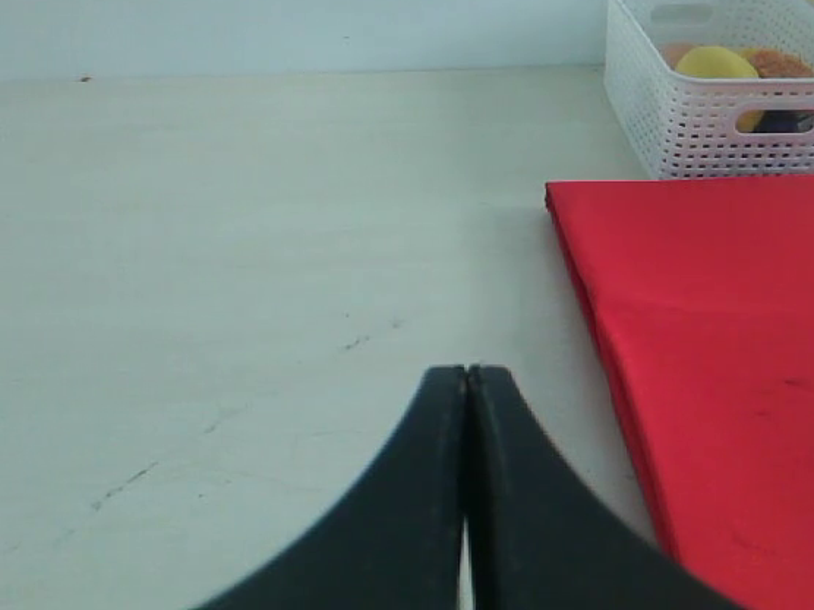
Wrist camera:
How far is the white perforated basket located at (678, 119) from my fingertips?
38.2 centimeters
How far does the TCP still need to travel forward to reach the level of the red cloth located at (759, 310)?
23.7 centimeters
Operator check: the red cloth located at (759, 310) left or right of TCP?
Right
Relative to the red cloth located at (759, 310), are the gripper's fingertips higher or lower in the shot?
Lower
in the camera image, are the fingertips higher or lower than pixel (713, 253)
Lower
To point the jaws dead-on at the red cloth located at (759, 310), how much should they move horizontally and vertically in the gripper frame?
Right: 15.1 centimeters, down: 10.1 centimeters
